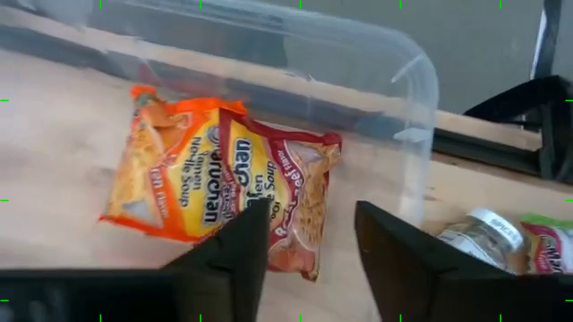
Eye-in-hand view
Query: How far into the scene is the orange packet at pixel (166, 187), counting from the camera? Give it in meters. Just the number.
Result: 0.244
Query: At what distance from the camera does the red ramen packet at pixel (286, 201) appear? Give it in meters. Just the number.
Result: 0.230
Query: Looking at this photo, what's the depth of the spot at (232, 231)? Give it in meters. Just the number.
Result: 0.077
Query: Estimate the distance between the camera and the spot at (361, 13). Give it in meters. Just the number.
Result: 1.119
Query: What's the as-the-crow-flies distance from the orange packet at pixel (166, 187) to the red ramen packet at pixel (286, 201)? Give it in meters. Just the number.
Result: 0.103
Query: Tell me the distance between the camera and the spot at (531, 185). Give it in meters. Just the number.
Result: 0.285
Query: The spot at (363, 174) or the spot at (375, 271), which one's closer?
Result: spot at (375, 271)
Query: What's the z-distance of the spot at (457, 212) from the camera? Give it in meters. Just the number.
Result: 0.284
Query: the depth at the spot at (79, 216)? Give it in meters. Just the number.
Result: 0.287
